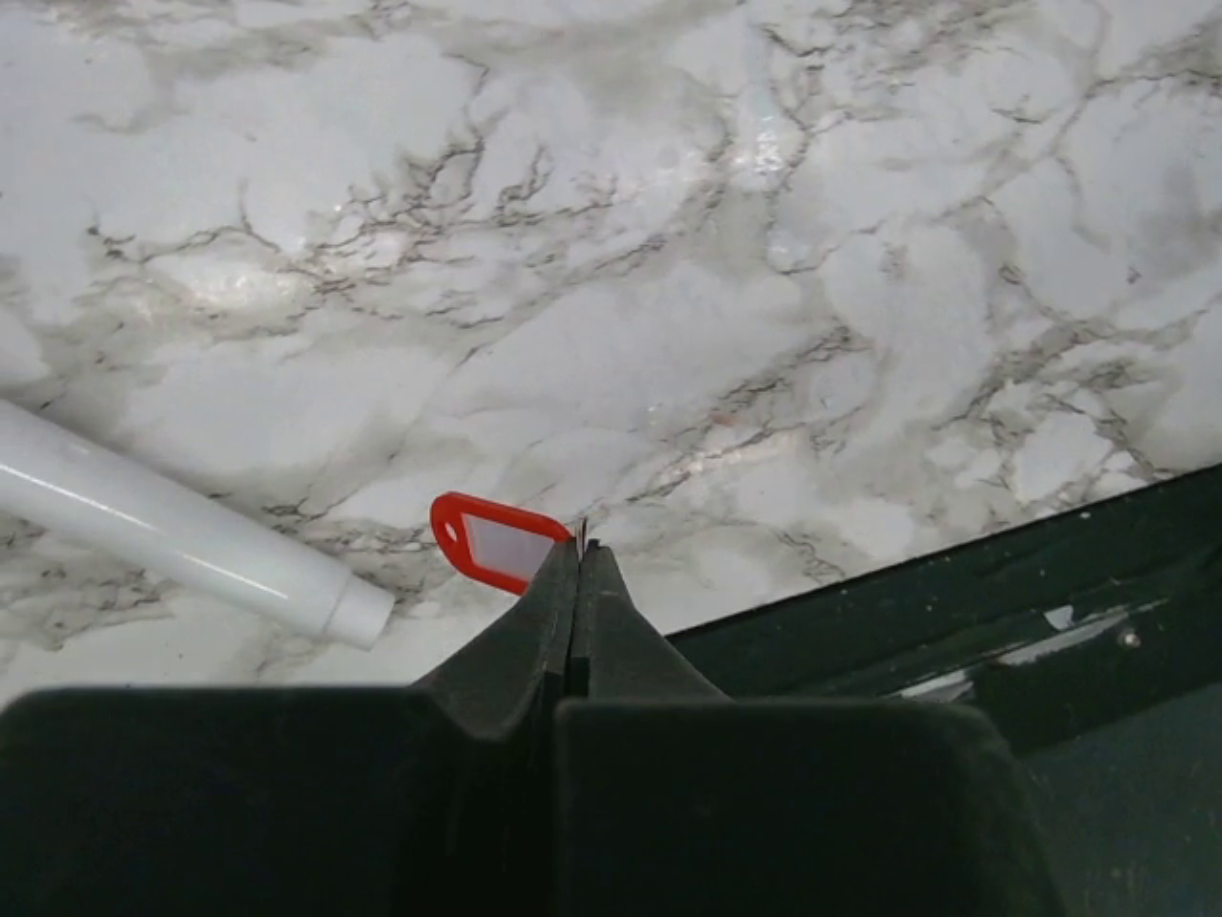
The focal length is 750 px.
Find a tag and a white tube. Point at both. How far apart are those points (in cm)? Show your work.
Tag: pixel (493, 543), depth ≈ 16.3 cm
White tube: pixel (62, 482), depth ≈ 25.6 cm
Difference in the image plane ≈ 16.6 cm
Depth difference = 25.6 - 16.3 = 9.3 cm
Total distance = √(difference in the image plane² + depth difference²) = √(16.6² + 9.3²) = 19.0 cm
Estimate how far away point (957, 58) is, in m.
0.329
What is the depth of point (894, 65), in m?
0.323
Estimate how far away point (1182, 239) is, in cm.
36.6
